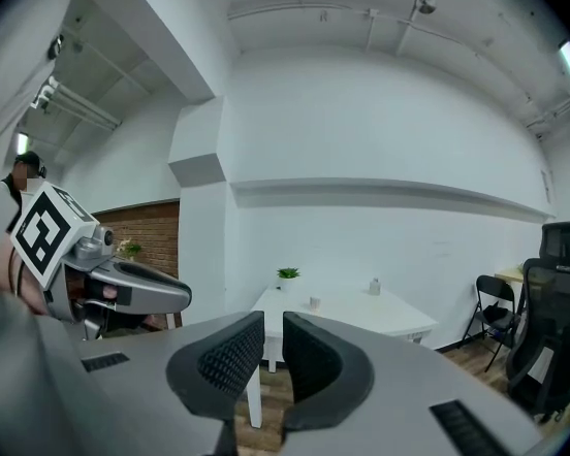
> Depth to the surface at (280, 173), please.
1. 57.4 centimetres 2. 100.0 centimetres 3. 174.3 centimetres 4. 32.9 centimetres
2
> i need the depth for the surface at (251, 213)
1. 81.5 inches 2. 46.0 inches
2
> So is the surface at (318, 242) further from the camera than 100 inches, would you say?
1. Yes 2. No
2
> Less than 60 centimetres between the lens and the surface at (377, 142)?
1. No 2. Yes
1
